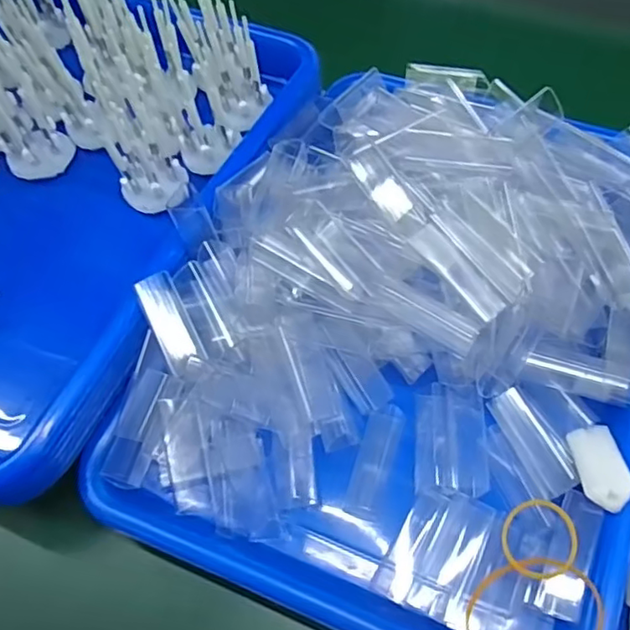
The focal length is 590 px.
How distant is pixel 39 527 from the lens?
1.160 feet

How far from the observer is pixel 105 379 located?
29.9 centimetres

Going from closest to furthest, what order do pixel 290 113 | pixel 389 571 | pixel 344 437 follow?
1. pixel 389 571
2. pixel 344 437
3. pixel 290 113

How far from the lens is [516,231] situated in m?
0.308

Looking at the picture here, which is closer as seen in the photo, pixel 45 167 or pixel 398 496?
pixel 398 496

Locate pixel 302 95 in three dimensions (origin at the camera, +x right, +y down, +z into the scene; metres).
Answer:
(-0.007, -0.140, 0.384)

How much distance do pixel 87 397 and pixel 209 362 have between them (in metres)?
0.058

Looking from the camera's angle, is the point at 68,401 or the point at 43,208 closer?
the point at 68,401

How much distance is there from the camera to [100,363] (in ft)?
0.972

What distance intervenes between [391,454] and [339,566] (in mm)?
59

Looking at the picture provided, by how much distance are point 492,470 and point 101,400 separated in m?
0.192

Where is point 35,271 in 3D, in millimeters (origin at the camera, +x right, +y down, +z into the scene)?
(-161, -25, 366)

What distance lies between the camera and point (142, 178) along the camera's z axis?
361mm

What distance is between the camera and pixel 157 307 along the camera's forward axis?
30.1cm

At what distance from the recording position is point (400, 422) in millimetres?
301

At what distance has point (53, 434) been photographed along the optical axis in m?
0.281

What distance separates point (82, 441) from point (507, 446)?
20.3 cm

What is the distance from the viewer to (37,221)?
1.259ft

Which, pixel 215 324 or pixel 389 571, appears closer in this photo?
pixel 389 571

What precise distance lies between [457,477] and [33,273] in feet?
0.876

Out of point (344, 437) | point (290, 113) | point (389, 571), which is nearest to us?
point (389, 571)

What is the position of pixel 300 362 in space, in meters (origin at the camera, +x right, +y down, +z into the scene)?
(-0.007, 0.025, 0.308)

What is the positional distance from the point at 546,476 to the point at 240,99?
0.284m
